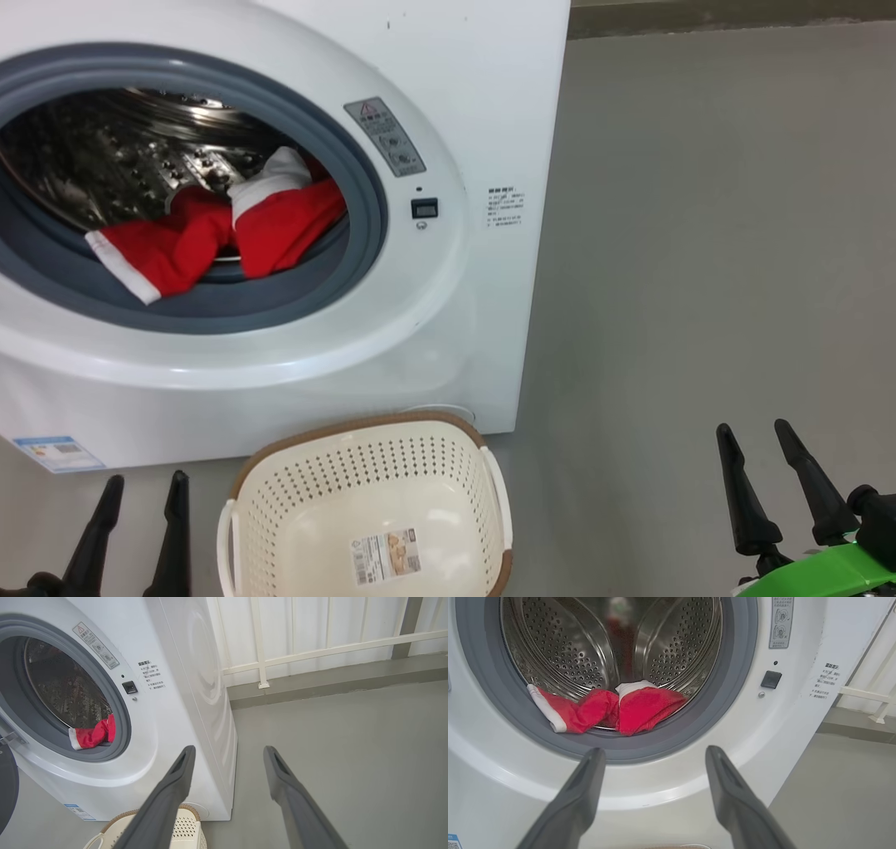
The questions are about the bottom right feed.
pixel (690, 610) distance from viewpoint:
54 centimeters
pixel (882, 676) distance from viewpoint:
125 centimeters
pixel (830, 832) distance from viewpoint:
78 centimeters
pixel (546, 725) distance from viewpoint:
35 centimeters
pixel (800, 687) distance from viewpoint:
34 centimeters
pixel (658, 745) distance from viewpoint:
38 centimeters
